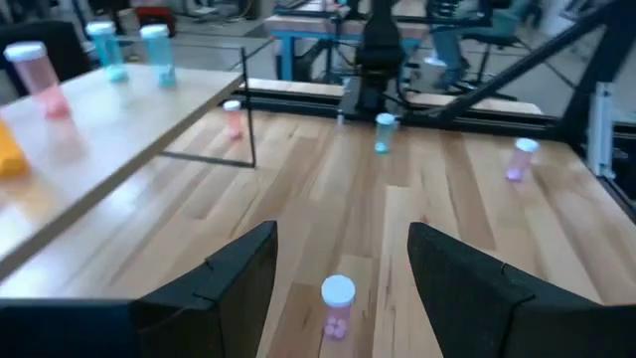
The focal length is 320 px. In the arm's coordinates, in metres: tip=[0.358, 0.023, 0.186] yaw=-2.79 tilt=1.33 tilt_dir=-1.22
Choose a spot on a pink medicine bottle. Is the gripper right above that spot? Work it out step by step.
Pink medicine bottle: pixel (527, 145)
Going straight down, the gripper lands: below the image
Gap right in the image ≈ 0.280 m
Gap up in the image ≈ 0.319 m
Image right, in the arm's axes = (cos(yaw), sin(yaw)) = (cos(-2.79), sin(-2.79)) = (-0.939, -0.344)
Image up, in the arm's axes = (-sin(yaw), cos(yaw)) = (0.344, -0.939)
Move = gap right * image right + gap up * image up = 0.280 * (-0.939, -0.344) + 0.319 * (0.344, -0.939) = (-0.153, -0.396) m
New position = tip + move = (0.358, 0.023) + (-0.153, -0.396) = (0.205, -0.373) m
Distance to move = sqrt((-0.153)^2 + (-0.396)^2) = 0.425 m
Lined up (within 0.02 m)? 0.425 >= 0.02, so no
